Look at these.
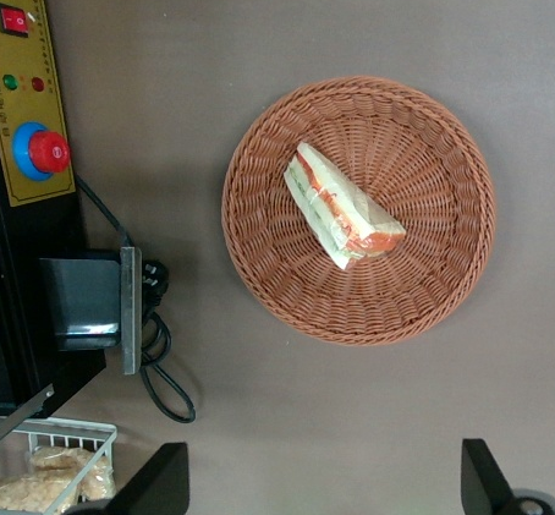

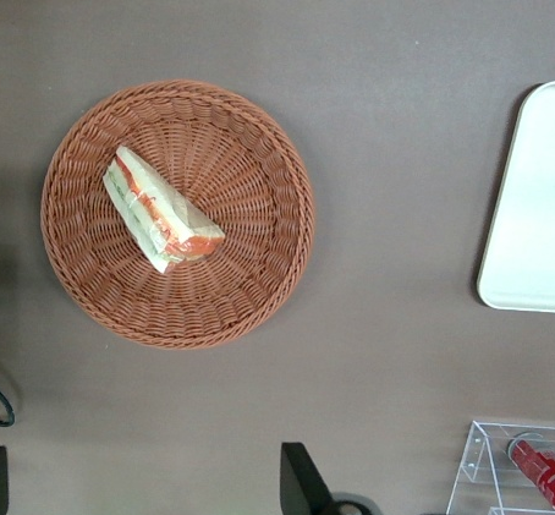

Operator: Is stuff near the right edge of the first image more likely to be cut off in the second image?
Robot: No.
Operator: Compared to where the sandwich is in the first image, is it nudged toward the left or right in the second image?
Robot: Left.
